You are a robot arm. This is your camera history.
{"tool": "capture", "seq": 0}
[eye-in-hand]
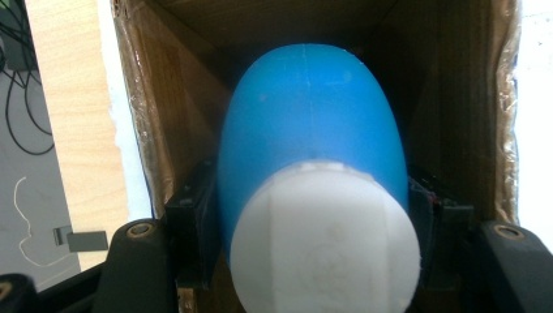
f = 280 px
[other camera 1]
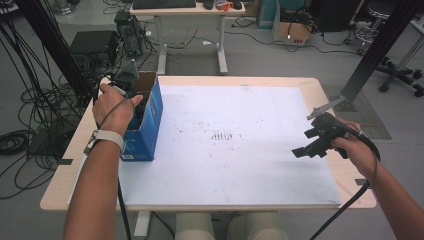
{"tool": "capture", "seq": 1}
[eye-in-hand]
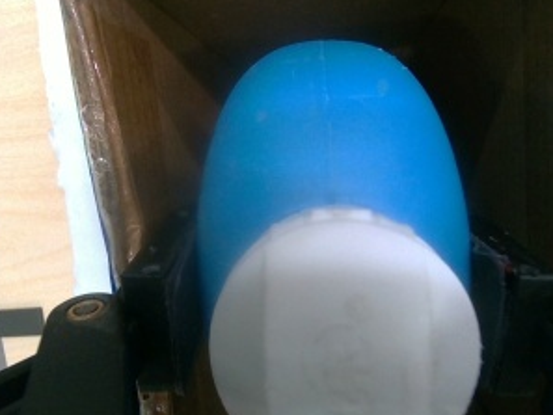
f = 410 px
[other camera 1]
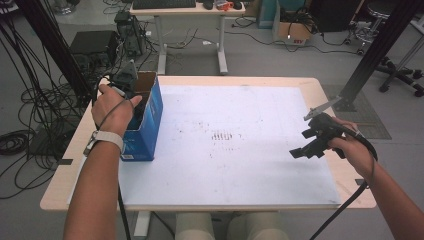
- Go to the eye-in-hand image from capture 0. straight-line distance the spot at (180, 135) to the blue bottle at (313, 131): 0.054 m
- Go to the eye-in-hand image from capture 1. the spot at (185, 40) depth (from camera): 0.108 m
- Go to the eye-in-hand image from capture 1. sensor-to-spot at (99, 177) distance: 0.084 m
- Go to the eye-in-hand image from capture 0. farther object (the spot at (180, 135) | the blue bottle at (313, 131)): the spot at (180, 135)
